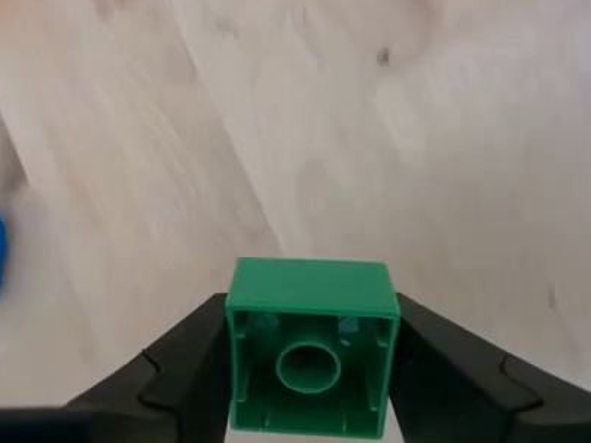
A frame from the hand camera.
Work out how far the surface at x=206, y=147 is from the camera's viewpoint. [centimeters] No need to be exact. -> That's 17 centimeters.
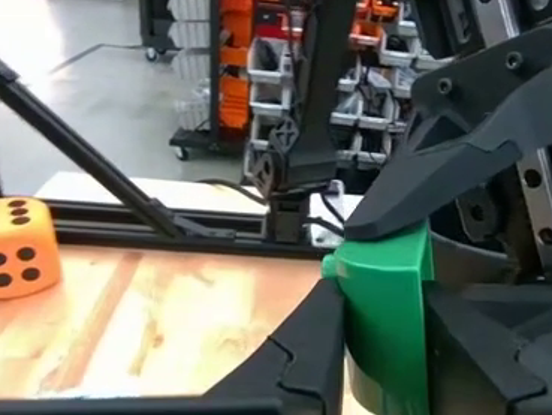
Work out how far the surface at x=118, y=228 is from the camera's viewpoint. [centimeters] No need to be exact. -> That's 63 centimeters.
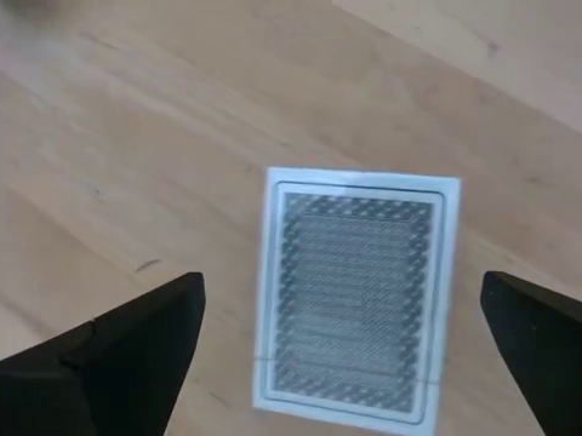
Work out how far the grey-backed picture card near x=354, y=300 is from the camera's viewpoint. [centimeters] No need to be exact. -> That's 14 centimeters.
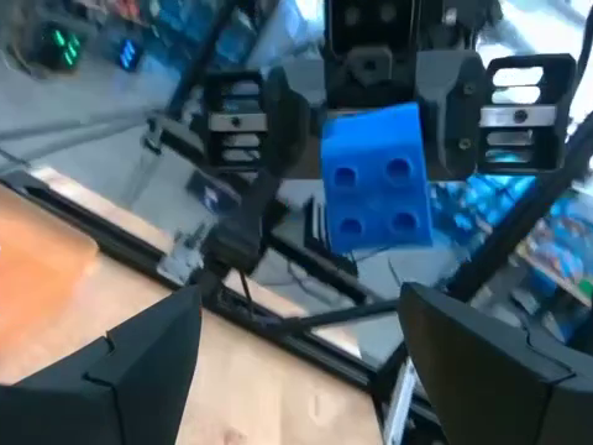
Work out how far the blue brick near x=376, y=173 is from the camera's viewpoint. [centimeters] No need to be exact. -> That's 12 centimeters.
